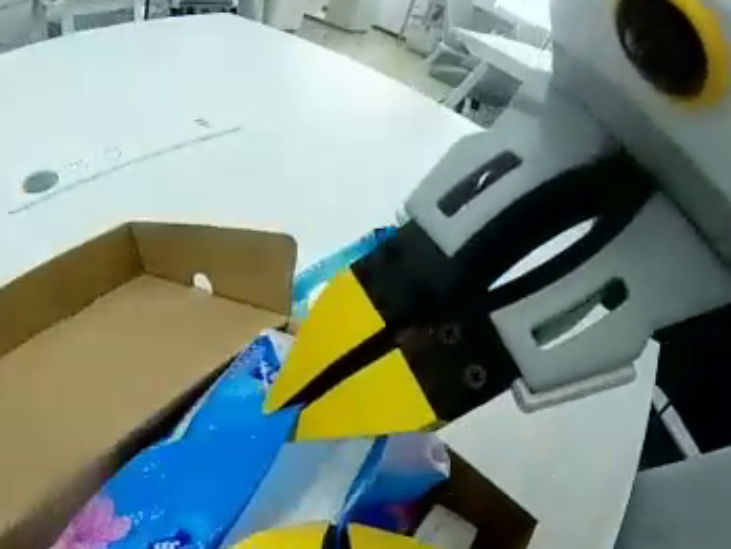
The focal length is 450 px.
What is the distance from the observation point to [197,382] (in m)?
0.166

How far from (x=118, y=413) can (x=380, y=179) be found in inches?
16.34

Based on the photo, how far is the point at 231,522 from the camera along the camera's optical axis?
100 millimetres

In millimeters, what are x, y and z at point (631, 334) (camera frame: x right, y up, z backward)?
(62, -12, -89)

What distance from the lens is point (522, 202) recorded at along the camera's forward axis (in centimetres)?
10.8

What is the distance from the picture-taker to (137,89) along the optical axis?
1.760 feet

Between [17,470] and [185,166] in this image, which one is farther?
[185,166]

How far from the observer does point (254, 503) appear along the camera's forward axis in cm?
10.5

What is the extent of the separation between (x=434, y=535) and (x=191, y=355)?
0.138m

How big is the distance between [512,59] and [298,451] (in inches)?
85.18

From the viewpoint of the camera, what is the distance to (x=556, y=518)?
0.860 ft

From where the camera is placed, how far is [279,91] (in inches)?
24.87

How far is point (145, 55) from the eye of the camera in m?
0.644

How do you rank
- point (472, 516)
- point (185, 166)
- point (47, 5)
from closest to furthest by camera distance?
1. point (472, 516)
2. point (185, 166)
3. point (47, 5)

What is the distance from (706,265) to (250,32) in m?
1.023

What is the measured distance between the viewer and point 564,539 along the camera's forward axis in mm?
250

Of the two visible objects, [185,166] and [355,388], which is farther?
[185,166]

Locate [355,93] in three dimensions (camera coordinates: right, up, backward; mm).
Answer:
(-15, 312, -713)

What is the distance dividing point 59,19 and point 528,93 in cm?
252.7

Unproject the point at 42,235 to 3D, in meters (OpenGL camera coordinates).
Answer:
(-0.273, 0.041, -0.304)

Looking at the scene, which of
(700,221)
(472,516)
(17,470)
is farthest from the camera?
(472,516)

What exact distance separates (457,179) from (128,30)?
0.964m
